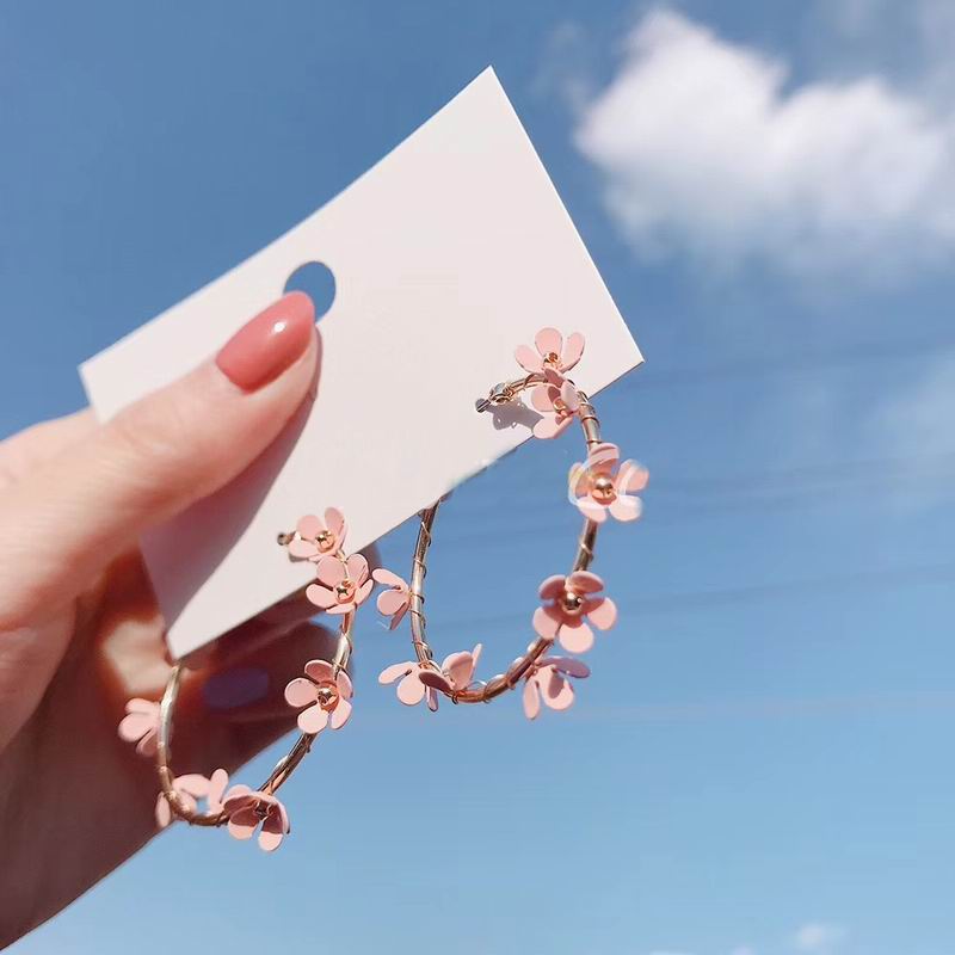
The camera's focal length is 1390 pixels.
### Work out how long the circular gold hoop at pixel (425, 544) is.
5.1 cm

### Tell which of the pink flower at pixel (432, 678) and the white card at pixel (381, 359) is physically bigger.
the white card

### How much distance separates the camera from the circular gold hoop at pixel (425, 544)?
22.6 cm

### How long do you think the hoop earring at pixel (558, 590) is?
5.6 cm

